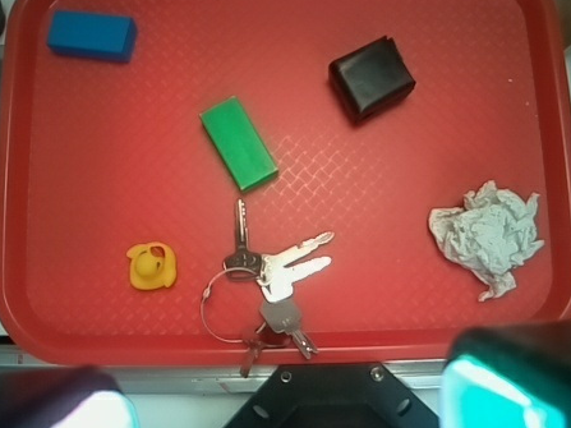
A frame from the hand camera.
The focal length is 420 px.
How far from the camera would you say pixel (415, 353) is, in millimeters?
about 272 mm
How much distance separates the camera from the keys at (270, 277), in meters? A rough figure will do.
about 0.29 m
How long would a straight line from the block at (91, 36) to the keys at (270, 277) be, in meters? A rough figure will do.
about 0.22 m
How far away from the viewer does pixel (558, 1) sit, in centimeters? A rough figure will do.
about 32 cm
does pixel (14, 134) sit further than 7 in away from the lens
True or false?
true
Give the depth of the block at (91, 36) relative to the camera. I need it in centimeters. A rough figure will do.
about 31 cm
